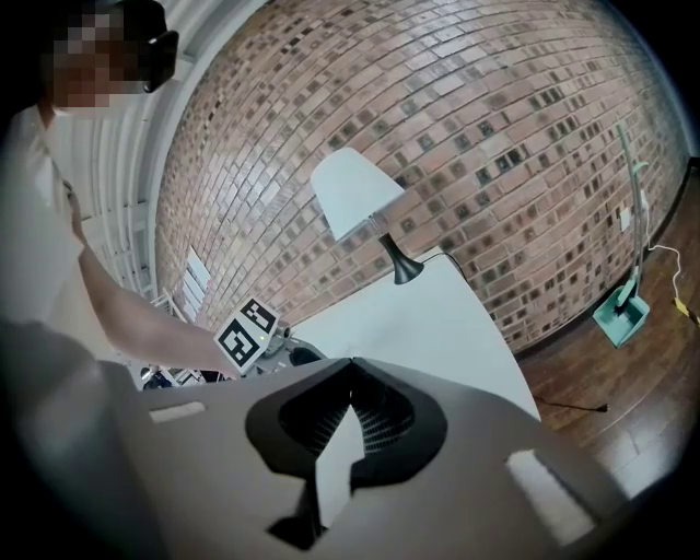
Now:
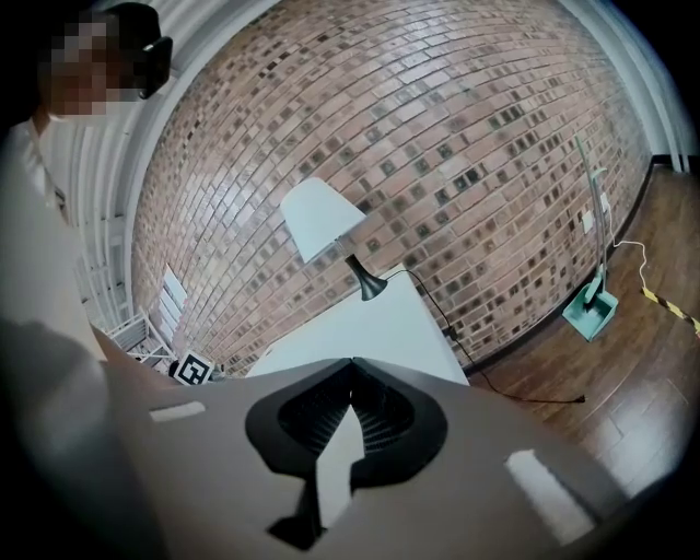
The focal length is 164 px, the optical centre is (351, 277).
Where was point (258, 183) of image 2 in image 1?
[284, 159]
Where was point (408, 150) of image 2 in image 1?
[447, 124]
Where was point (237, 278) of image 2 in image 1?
[262, 259]
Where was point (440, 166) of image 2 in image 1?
[481, 144]
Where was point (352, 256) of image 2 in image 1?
[387, 235]
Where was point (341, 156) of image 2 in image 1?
[375, 129]
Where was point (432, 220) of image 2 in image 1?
[472, 201]
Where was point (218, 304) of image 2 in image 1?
[241, 285]
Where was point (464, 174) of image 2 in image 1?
[506, 154]
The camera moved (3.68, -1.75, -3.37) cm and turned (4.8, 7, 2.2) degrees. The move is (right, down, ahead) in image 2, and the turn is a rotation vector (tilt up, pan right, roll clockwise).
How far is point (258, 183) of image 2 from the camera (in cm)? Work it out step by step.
In image 1: (284, 159)
Lens distortion: too large to triangulate
Depth ≈ 54.7 cm
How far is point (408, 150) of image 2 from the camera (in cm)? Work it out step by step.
In image 1: (447, 124)
Lens distortion: too large to triangulate
Depth ≈ 43.9 cm
